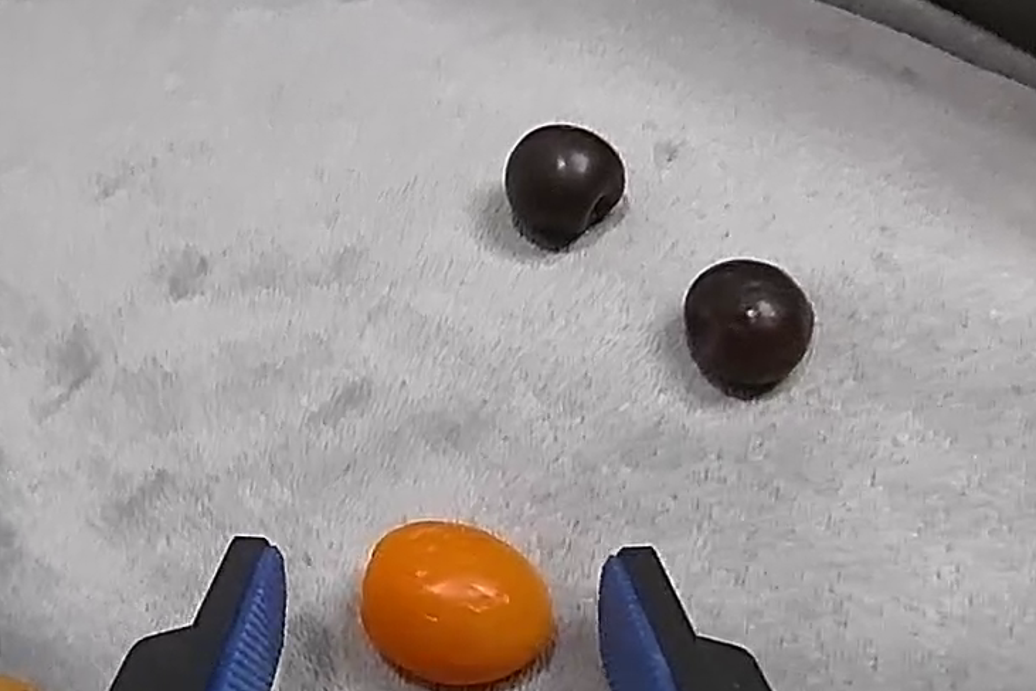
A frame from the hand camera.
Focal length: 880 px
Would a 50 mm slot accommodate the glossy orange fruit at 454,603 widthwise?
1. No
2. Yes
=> 2
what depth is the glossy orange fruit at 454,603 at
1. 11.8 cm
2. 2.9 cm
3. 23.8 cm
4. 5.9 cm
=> 1
